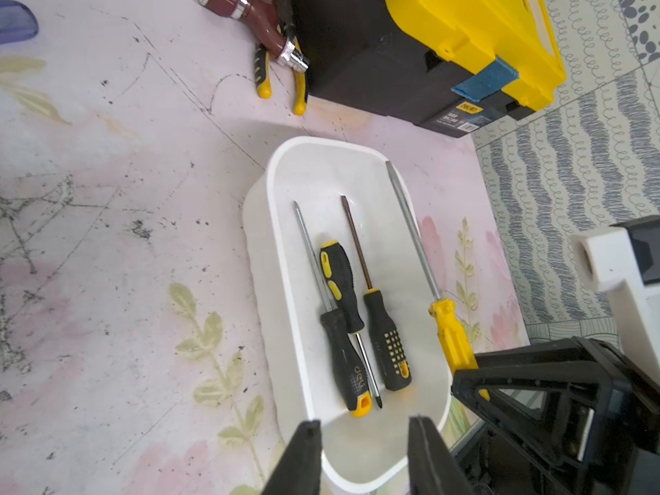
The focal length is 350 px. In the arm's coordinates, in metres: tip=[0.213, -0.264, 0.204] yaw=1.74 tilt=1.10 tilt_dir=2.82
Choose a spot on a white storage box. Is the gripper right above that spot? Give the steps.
White storage box: at (317, 170)
Spot straight below the gripper: (365, 439)
Gap right in the image ≈ 0.083 m (measured parallel to the ground, though from here the point appears left of the landing spot)
Gap up in the image ≈ 0.203 m
Image right, in the arm's axes = (cos(yaw), sin(yaw)) = (cos(1.74), sin(1.74)) = (-0.168, 0.986)
Image up, in the arm's axes = (-sin(yaw), cos(yaw)) = (-0.986, -0.168)
Move = gap right × image right + gap up × image up = 0.083 × (-0.168, 0.986) + 0.203 × (-0.986, -0.168) = (-0.214, 0.048) m
Target = tip + move = (0.213, -0.264) + (-0.214, 0.048) = (-0.001, -0.216) m
Distance to move = √((-0.214)² + 0.048²) = 0.219 m
Lined up (within 0.02 m)? 0.219 ≥ 0.02, so no
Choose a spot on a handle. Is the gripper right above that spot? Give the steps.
Handle: at (335, 262)
Spot straight below the gripper: (365, 439)
Gap right in the image ≈ 0.112 m (measured parallel to the ground, though from here the point appears left of the landing spot)
Gap up in the image ≈ 0.125 m
Image right, in the arm's axes = (cos(yaw), sin(yaw)) = (cos(1.74), sin(1.74)) = (-0.168, 0.986)
Image up, in the arm's axes = (-sin(yaw), cos(yaw)) = (-0.986, -0.168)
Move = gap right × image right + gap up × image up = 0.112 × (-0.168, 0.986) + 0.125 × (-0.986, -0.168) = (-0.142, 0.089) m
Target = tip + move = (0.213, -0.264) + (-0.142, 0.089) = (0.071, -0.175) m
Distance to move = √((-0.142)² + 0.089²) = 0.168 m
Lined up (within 0.02 m)? 0.168 ≥ 0.02, so no
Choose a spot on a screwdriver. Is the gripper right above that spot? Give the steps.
Screwdriver: at (349, 371)
Spot straight below the gripper: (365, 439)
Gap right in the image ≈ 0.133 m (measured parallel to the ground, though from here the point appears left of the landing spot)
Gap up in the image ≈ 0.038 m
Image right, in the arm's axes = (cos(yaw), sin(yaw)) = (cos(1.74), sin(1.74)) = (-0.168, 0.986)
Image up, in the arm's axes = (-sin(yaw), cos(yaw)) = (-0.986, -0.168)
Move = gap right × image right + gap up × image up = 0.133 × (-0.168, 0.986) + 0.038 × (-0.986, -0.168) = (-0.060, 0.125) m
Target = tip + move = (0.213, -0.264) + (-0.060, 0.125) = (0.153, -0.139) m
Distance to move = √((-0.060)² + 0.125²) = 0.139 m
Lined up (within 0.02 m)? 0.139 ≥ 0.02, so no
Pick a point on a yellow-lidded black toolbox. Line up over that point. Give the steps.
Yellow-lidded black toolbox: at (429, 44)
Spot straight below the gripper: (365, 439)
Gap right in the image ≈ 0.118 m
Gap up in the image ≈ 0.288 m
Image right, in the arm's axes = (cos(yaw), sin(yaw)) = (cos(1.74), sin(1.74)) = (-0.168, 0.986)
Image up, in the arm's axes = (-sin(yaw), cos(yaw)) = (-0.986, -0.168)
Move = gap right × image right + gap up × image up = 0.118 × (-0.168, 0.986) + 0.288 × (-0.986, -0.168) = (-0.304, 0.068) m
Target = tip + move = (0.213, -0.264) + (-0.304, 0.068) = (-0.091, -0.196) m
Distance to move = √((-0.304)² + 0.068²) = 0.312 m
Lined up already (within 0.02 m)? 0.312 ≥ 0.02, so no
